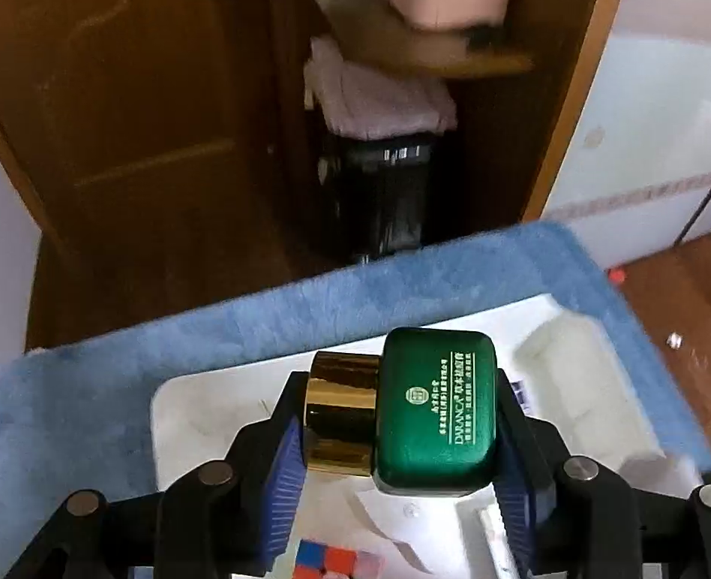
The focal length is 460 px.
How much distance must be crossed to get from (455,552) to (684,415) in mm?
239

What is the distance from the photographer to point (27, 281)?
108.7 cm

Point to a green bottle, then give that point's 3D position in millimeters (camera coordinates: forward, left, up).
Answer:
(438,413), at (96, -18, -27)

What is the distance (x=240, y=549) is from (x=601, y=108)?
0.797 m

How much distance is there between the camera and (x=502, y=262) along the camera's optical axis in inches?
16.61

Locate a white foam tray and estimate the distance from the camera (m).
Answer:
(588, 387), 0.307 m

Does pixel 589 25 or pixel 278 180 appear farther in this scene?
pixel 278 180

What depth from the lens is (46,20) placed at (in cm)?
74.4

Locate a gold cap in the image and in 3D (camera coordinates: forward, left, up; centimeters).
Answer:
(339,413), at (10.2, 0.4, -2.8)

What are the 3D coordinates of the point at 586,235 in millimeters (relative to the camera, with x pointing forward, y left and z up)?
(992, -547, 124)

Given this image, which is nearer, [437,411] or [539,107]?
[437,411]

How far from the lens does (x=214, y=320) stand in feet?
1.285

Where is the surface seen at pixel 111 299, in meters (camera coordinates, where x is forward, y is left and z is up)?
(1.163, 0.685, -0.035)

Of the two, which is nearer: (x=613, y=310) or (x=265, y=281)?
(x=613, y=310)

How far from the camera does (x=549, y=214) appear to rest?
866 mm

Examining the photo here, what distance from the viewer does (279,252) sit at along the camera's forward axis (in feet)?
4.118

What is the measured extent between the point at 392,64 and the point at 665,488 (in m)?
0.602

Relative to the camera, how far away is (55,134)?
995 millimetres

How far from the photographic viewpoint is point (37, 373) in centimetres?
35.6

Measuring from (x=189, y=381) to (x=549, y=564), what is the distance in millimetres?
253

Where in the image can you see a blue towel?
(106, 364)
